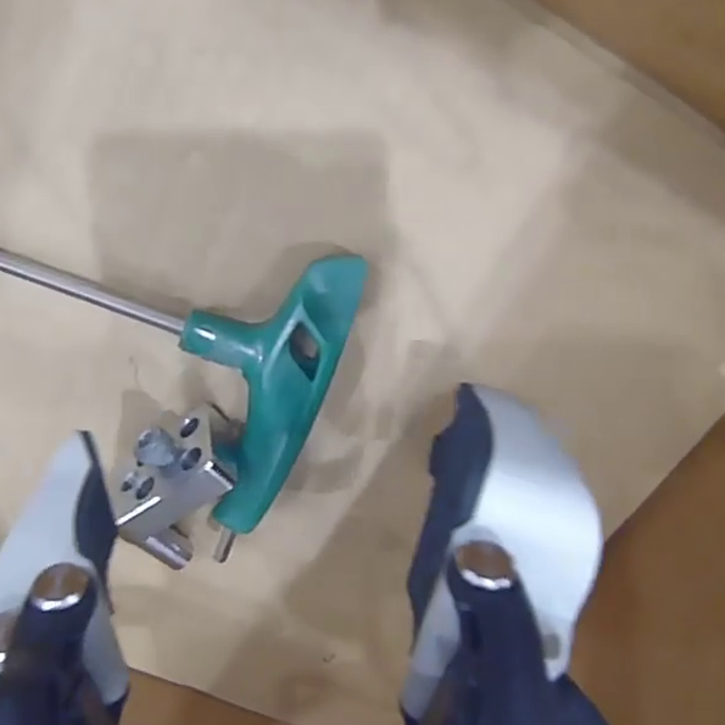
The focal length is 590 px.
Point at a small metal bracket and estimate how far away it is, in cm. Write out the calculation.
Location: (172, 477)
Edge pixels: (136, 545), (216, 410)
Apparent size = sqrt((216 - 136)^2 + (545 - 410)^2) = 157 px
Physical size: about 4.1 cm
Depth = focal length * physical size / apparent size = 590 * 4.1 / 157 = 15.4 cm
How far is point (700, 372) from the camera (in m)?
0.15
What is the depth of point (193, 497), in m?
0.15
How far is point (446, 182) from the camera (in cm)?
13.0
